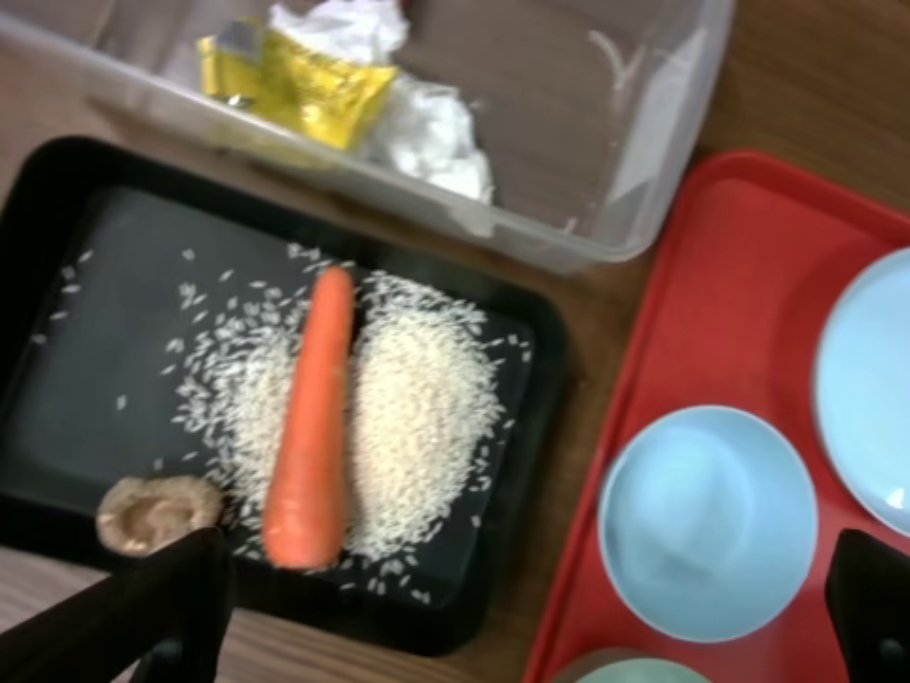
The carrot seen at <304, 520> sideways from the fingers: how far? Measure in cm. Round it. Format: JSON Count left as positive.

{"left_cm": 11}

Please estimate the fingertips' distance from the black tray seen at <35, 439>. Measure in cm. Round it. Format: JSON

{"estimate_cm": 33}

